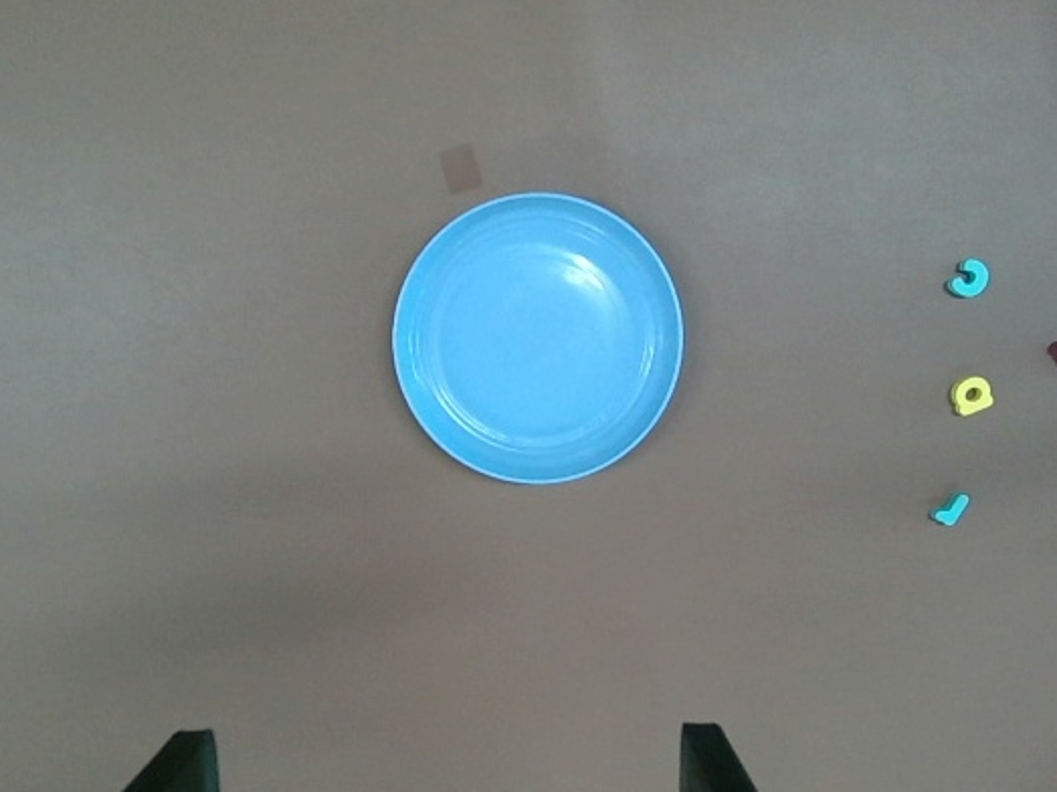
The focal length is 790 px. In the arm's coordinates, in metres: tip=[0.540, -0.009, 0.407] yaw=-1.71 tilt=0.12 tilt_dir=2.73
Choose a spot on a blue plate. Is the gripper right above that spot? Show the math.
Blue plate: at (538, 340)
Spot straight below the gripper: (506, 423)
Error right in the picture ≈ 0.023 m
Error up in the picture ≈ 0.058 m
Picture right, in the arm's axes = (cos(yaw), sin(yaw)) = (cos(-1.71), sin(-1.71)) = (-0.139, -0.990)
Picture up, in the arm's axes = (-sin(yaw), cos(yaw)) = (0.990, -0.139)
Move = error right × picture right + error up × picture up = 0.023 × (-0.139, -0.990) + 0.058 × (0.990, -0.139) = (0.054, -0.031) m
New position = tip + move = (0.540, -0.009) + (0.054, -0.031) = (0.594, -0.040) m
Distance to move = √(0.054² + (-0.031)²) = 0.062 m
Lined up (within 0.02 m)? 0.062 ≥ 0.02, so no
